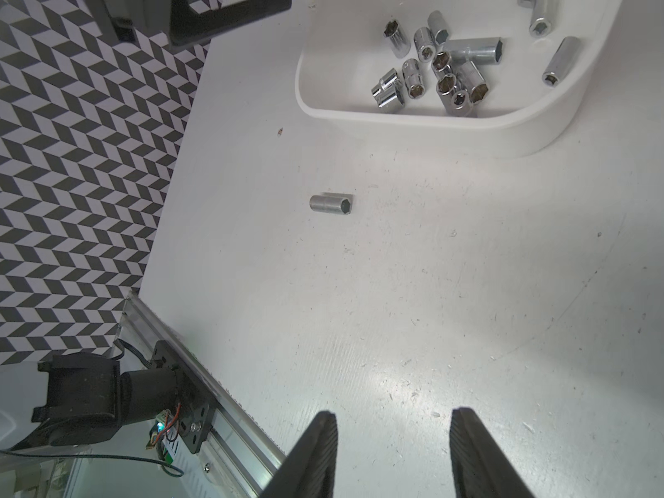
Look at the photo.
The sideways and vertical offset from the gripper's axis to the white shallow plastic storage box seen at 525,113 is 7.5 centimetres to the right and 8.6 centimetres up.
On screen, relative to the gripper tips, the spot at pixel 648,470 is lower.
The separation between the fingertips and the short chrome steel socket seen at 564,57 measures 23.2 centimetres.
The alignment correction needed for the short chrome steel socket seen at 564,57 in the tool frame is 12.3 centimetres to the right and 11.6 centimetres up.
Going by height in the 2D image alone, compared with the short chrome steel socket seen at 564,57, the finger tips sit lower.
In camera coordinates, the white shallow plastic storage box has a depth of 14.3 centimetres.
